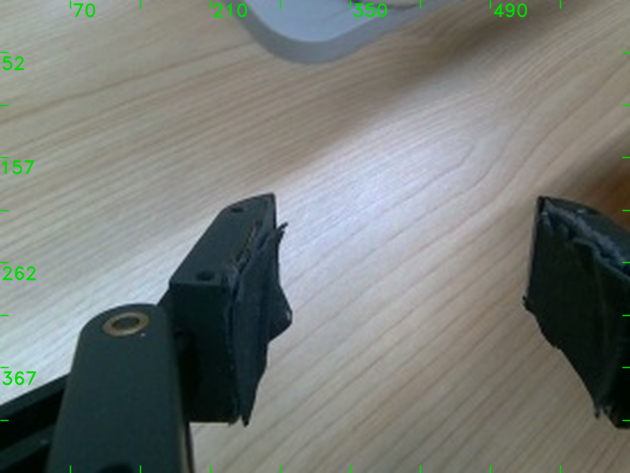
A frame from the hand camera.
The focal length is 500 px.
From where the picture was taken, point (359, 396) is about 0.152 m away.
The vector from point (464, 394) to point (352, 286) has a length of 0.050 m.
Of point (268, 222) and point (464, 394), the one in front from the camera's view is point (268, 222).
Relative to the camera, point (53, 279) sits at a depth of 0.151 m.
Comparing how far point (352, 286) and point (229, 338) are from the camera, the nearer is point (229, 338).
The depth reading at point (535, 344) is 0.166 m.
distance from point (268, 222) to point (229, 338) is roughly 0.028 m
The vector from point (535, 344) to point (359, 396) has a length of 0.065 m.
